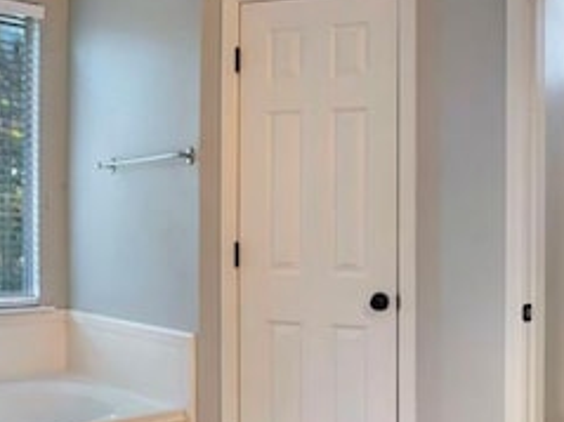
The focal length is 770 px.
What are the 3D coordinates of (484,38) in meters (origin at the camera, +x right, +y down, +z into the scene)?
(0.64, -0.54, 2.46)

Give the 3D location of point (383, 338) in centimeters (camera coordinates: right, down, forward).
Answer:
(35, 44, 265)

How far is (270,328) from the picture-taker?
2.83 metres

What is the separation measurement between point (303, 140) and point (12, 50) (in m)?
1.66

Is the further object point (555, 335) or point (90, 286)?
point (90, 286)

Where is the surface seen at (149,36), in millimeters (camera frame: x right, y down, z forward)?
(-550, -722, 3247)

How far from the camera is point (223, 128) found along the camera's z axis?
2901mm

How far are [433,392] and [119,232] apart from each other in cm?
156

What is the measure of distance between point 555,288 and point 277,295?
101cm

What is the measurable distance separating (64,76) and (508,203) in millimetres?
2315

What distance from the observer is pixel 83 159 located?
365 cm

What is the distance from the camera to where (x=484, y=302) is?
2437 millimetres

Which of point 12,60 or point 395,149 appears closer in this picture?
point 395,149

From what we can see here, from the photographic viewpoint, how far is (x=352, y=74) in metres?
2.71

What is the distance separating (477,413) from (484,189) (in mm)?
715

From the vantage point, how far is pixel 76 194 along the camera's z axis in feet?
12.1

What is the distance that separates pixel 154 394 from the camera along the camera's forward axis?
3.14 meters

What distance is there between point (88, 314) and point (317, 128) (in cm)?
153

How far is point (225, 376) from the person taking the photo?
2880 mm

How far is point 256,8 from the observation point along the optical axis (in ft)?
9.42
